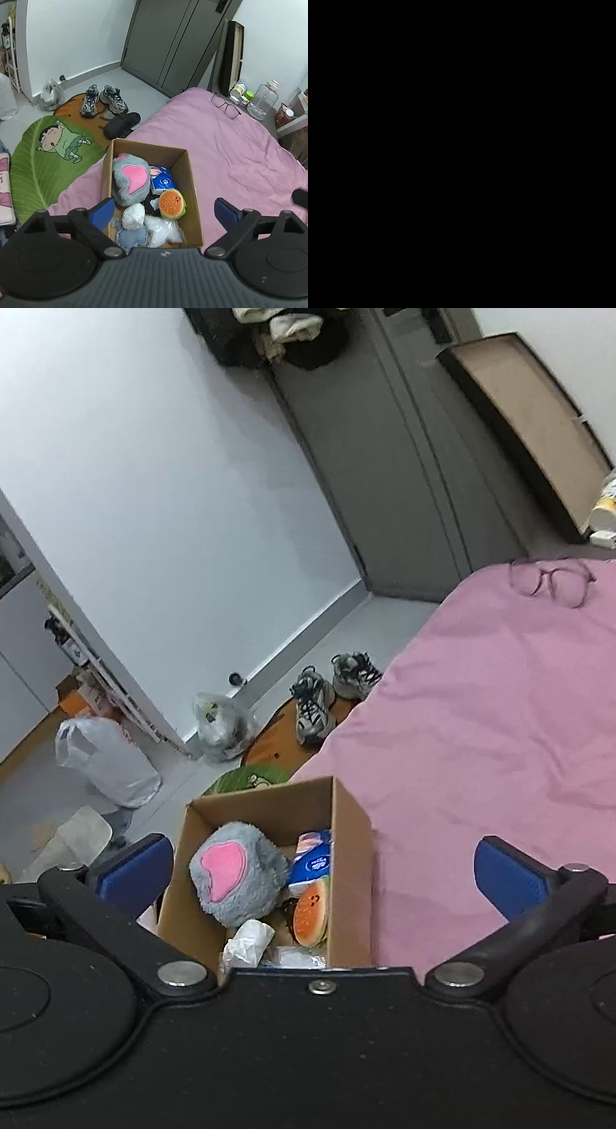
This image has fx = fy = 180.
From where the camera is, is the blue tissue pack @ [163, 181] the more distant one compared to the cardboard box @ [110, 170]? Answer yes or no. Yes.
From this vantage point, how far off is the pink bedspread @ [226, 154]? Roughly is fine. 53 cm.
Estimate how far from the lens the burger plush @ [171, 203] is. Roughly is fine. 32 cm.
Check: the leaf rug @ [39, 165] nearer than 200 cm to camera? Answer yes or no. Yes.
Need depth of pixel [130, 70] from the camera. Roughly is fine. 155 cm.
